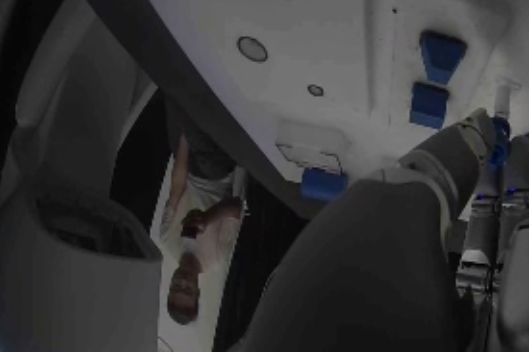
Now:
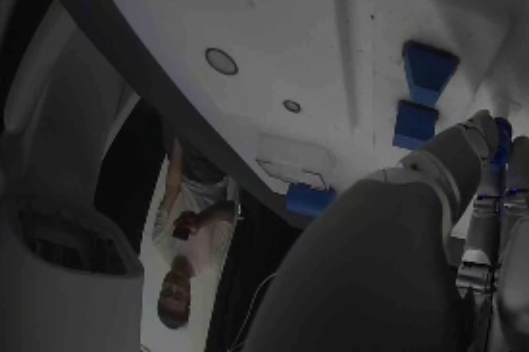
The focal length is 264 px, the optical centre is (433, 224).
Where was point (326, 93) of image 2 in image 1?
[348, 77]
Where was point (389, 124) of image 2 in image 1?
[404, 104]
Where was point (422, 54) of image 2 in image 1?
[436, 41]
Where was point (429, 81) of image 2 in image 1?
[443, 64]
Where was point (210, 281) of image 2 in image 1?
[218, 277]
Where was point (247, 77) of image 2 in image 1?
[274, 65]
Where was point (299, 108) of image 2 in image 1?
[321, 92]
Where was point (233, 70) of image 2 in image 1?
[263, 57]
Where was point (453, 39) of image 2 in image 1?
[462, 29]
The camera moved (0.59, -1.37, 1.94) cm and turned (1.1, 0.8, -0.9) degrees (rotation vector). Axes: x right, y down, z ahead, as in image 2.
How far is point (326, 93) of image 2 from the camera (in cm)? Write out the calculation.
Same point in image 1: (348, 77)
Lens distortion: too large to triangulate
Depth: about 13.8 cm
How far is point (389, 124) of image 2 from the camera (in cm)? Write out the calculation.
Same point in image 1: (404, 104)
Lens distortion: too large to triangulate
Depth: about 15.9 cm
